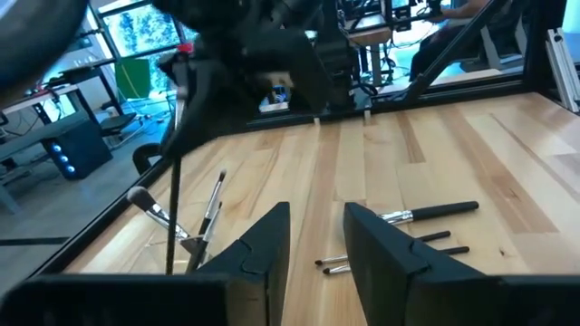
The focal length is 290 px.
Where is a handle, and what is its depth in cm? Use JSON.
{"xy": [431, 212], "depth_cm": 33.3}
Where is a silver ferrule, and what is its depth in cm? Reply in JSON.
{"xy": [397, 216], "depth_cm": 33.9}
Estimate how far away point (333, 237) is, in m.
0.345
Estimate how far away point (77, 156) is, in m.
3.176
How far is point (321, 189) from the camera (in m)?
0.435
